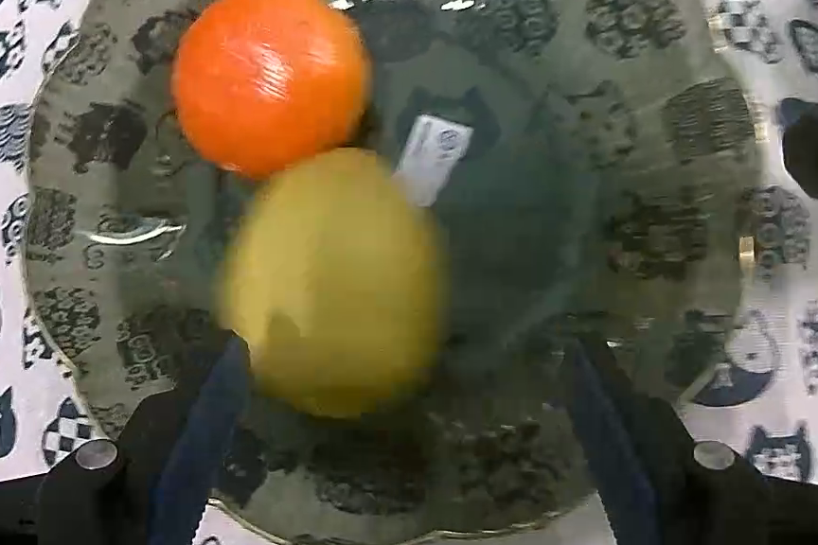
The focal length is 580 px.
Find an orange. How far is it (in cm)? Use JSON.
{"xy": [272, 68], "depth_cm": 17.3}
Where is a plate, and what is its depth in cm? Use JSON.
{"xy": [535, 21], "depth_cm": 23.2}
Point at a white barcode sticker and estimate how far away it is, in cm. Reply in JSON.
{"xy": [435, 145], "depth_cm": 22.2}
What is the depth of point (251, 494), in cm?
17.2
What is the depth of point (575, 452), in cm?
17.9
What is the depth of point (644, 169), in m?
0.207
